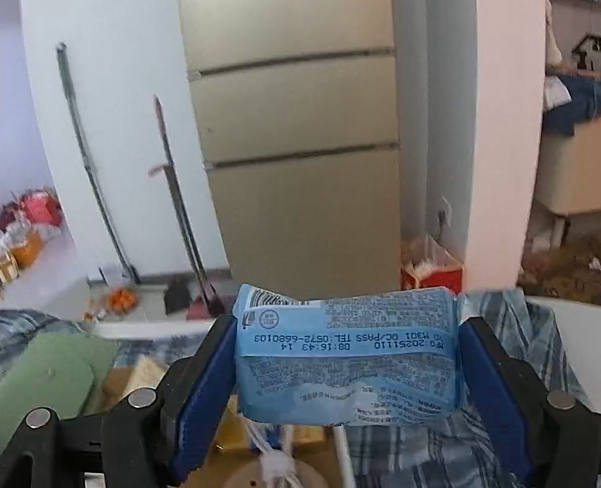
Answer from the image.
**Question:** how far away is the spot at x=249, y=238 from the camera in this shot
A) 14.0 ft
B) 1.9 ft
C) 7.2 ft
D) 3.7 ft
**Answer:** D)

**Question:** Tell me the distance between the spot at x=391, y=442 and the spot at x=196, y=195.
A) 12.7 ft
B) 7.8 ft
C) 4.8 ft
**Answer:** C)

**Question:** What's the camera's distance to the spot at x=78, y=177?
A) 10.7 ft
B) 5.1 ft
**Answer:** B)

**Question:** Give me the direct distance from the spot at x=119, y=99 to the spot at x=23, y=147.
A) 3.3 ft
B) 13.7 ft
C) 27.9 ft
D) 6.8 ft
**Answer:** D)

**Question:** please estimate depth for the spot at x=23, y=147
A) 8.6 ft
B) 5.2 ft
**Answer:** A)

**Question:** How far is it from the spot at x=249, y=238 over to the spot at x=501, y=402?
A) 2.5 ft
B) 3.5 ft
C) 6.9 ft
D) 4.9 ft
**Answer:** B)

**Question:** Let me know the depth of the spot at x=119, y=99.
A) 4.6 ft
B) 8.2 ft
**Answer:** A)

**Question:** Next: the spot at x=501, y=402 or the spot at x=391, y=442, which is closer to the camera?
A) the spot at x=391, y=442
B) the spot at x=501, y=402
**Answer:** B)

